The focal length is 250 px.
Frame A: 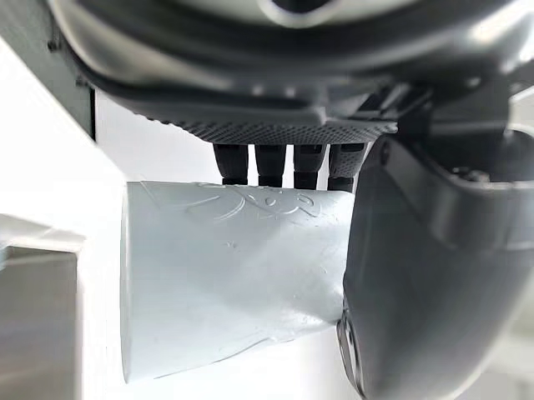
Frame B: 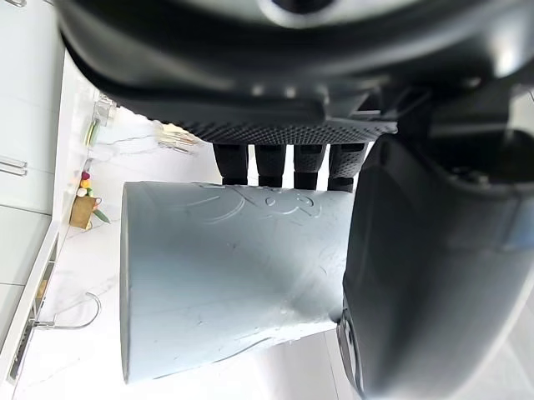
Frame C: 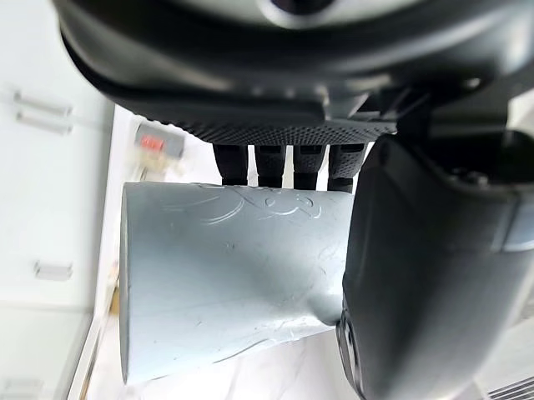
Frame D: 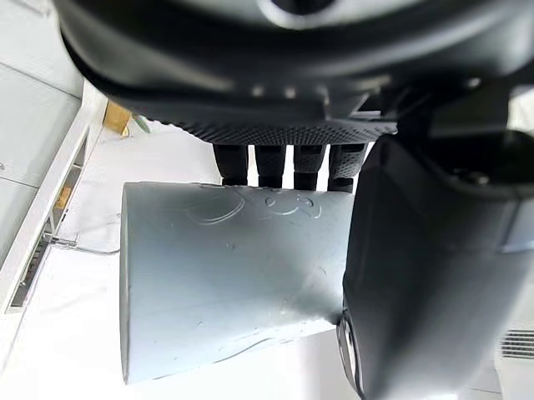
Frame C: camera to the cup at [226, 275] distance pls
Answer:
The distance from the camera to the cup at [226, 275] comes out to 81 mm.
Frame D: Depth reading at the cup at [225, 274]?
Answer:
Looking through the camera, the cup at [225, 274] is about 79 mm away.
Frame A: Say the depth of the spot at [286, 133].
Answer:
Measured from the camera, the spot at [286, 133] is 69 mm away.
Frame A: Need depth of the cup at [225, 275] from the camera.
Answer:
The distance between the lens and the cup at [225, 275] is 83 mm.
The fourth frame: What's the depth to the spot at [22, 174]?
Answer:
The depth of the spot at [22, 174] is 776 mm.
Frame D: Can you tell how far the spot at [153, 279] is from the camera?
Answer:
Measured from the camera, the spot at [153, 279] is 71 mm away.
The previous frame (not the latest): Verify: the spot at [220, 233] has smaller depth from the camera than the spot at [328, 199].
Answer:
yes
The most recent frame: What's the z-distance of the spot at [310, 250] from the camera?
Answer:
From where the picture was taken, the spot at [310, 250] is about 93 mm away.
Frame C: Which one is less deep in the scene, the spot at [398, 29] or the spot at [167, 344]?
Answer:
In the depth comparison of the spot at [398, 29] and the spot at [167, 344], the closer one is the spot at [398, 29].
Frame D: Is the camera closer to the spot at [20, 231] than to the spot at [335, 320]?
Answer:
no
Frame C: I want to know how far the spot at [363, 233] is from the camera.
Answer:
The z-distance from the camera to the spot at [363, 233] is 65 mm.
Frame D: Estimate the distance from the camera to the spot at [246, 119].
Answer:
The spot at [246, 119] sits 63 mm from the camera.
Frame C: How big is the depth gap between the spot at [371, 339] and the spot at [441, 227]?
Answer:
The depth gap between the spot at [441, 227] and the farther spot at [371, 339] is 22 mm.
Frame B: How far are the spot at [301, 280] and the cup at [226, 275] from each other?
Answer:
The distance of the spot at [301, 280] from the cup at [226, 275] is about 28 mm.
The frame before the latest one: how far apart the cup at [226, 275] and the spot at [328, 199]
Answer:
The cup at [226, 275] and the spot at [328, 199] are 57 mm apart.
